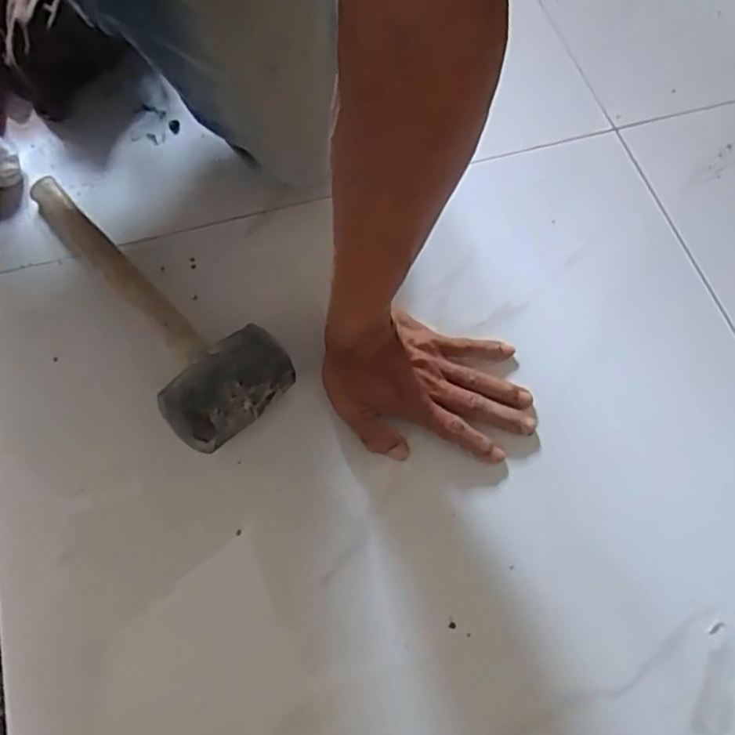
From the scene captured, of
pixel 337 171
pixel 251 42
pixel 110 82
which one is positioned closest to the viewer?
pixel 337 171

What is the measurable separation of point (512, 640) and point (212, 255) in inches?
15.08

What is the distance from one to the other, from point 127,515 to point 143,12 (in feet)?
1.22

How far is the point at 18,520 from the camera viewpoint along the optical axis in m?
0.45

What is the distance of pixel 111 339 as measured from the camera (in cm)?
49.9

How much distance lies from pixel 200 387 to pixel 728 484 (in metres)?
0.41

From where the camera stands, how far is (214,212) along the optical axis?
56.2 cm

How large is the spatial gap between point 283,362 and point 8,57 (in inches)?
16.39

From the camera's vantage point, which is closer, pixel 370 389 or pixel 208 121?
pixel 370 389

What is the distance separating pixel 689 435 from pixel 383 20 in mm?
402

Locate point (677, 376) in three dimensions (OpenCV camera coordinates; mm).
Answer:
(261, 8, 522)

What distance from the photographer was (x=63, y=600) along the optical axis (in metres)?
0.43

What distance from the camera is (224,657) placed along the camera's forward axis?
427 millimetres

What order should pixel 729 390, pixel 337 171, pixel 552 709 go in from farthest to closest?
1. pixel 729 390
2. pixel 552 709
3. pixel 337 171

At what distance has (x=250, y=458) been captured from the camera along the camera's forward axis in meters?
0.47

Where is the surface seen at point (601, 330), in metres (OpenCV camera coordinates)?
(0.207, -0.033, 0.548)

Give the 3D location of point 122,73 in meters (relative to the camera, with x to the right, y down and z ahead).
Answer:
(-0.238, -0.285, 0.601)

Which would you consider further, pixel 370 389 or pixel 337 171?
pixel 370 389

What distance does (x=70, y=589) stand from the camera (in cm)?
43.5

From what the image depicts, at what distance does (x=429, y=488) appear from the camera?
460 millimetres

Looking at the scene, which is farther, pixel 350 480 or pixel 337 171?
pixel 350 480

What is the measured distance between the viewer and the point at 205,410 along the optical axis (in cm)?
41.8

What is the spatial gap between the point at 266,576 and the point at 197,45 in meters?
0.39
